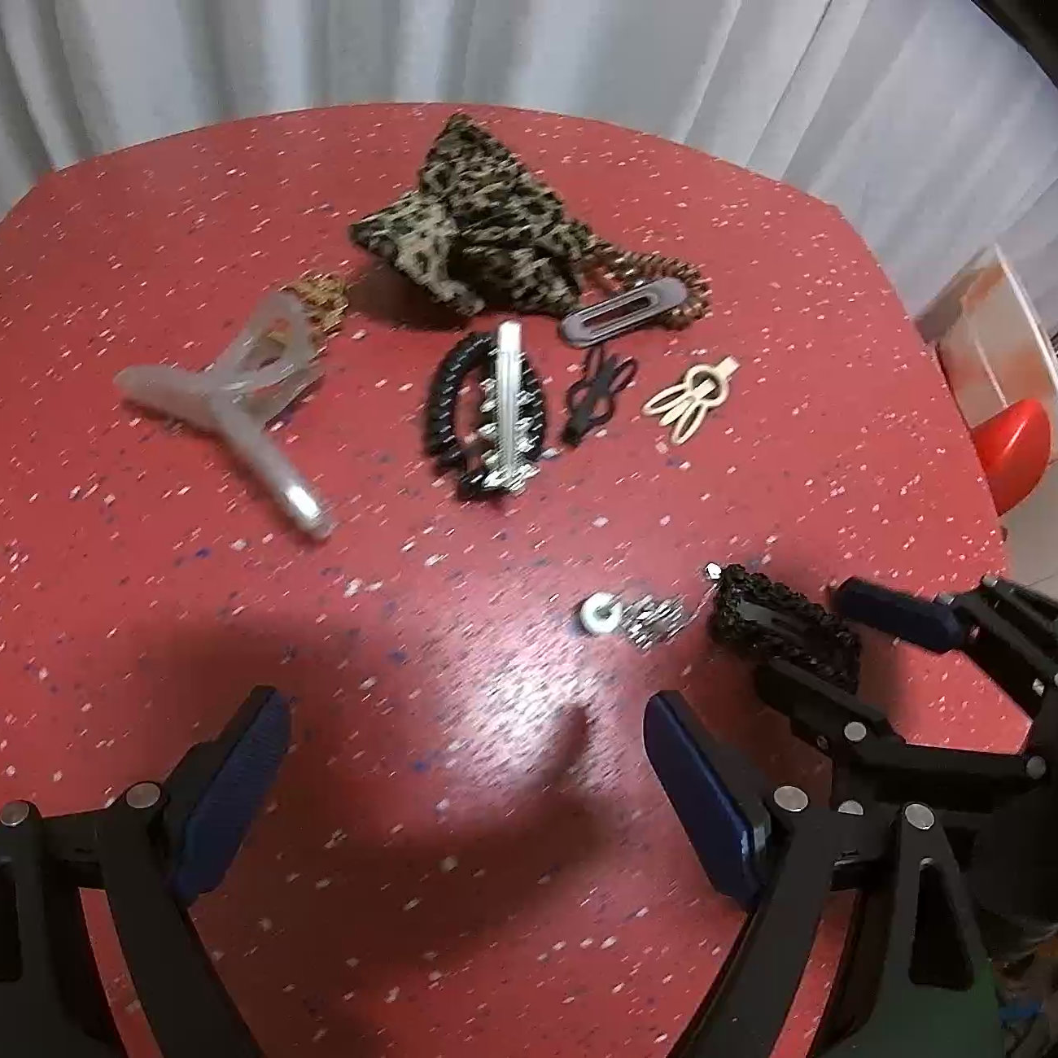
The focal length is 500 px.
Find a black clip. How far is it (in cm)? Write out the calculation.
Position in the image: (605, 376)
Edge pixels: (570, 386), (615, 409)
Apparent span = sqrt((615 - 570)^2 + (409 - 386)^2) = 51 px
True span: about 1.9 cm
Depth = focal length * true span / apparent span = 500 * 1.9 / 51 = 18.6 cm
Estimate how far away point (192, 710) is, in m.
0.13
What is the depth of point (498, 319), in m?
0.18
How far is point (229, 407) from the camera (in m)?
0.13
